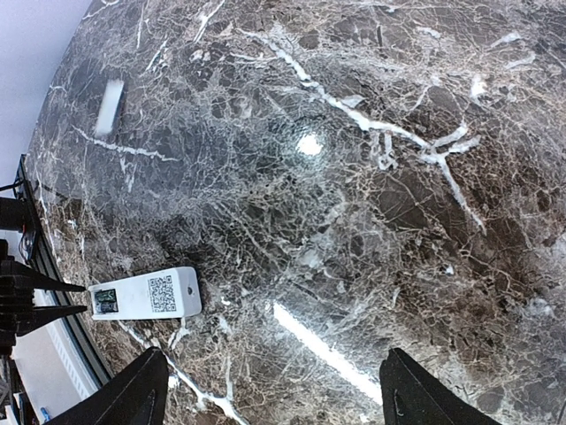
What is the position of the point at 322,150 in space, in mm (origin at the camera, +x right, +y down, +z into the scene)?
(28, -37, 175)

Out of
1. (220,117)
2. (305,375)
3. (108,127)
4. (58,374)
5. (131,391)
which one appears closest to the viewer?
(131,391)

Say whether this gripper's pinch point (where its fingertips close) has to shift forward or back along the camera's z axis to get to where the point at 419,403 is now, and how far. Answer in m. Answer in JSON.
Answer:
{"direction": "back", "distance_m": 0.029}

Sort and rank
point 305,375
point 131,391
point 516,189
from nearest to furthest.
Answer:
point 131,391 → point 516,189 → point 305,375

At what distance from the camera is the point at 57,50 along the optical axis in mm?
473

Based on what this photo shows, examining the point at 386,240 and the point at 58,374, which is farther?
the point at 58,374

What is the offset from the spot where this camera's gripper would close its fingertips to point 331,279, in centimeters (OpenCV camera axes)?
(3.1, -1.5, 7.2)

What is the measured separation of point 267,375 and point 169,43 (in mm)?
312

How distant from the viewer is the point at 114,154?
0.958 feet

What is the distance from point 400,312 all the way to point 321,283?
1.86 inches

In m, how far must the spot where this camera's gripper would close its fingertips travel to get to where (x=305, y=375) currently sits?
0.089

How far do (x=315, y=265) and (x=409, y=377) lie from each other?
101 millimetres

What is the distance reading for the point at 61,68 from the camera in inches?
18.48

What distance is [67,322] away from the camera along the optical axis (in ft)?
1.100

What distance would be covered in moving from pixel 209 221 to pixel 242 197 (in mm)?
33

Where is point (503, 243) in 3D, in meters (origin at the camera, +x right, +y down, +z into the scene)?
(0.114, 0.015, 0.121)

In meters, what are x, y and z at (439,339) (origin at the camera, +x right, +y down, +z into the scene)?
(0.085, 0.065, 0.132)

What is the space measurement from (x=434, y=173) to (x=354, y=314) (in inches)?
3.43

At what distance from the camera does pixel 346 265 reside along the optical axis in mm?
162

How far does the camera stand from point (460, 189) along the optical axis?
0.135 m

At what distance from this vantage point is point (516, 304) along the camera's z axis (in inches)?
4.49

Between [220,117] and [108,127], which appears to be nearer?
[220,117]

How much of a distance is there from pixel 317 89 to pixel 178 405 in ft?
0.892

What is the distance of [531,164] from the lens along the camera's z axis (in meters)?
0.115

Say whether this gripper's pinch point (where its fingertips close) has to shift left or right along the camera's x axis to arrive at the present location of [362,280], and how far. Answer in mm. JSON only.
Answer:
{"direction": "right", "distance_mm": 47}

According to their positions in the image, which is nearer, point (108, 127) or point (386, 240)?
point (386, 240)

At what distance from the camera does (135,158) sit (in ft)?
0.885
